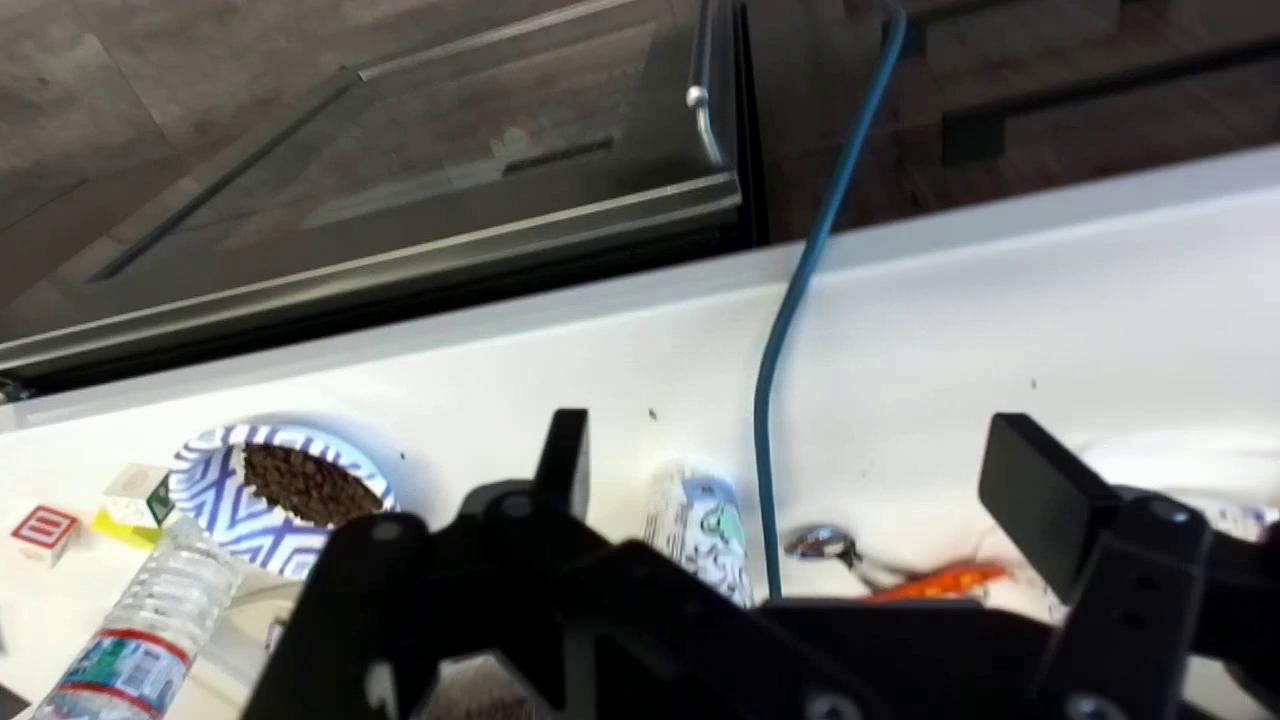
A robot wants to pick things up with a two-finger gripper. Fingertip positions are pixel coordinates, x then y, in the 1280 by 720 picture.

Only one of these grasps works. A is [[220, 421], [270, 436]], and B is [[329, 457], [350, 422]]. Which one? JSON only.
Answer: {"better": "B", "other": "slips"}

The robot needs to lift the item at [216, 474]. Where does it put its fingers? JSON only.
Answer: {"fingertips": [[199, 410], [261, 454]]}

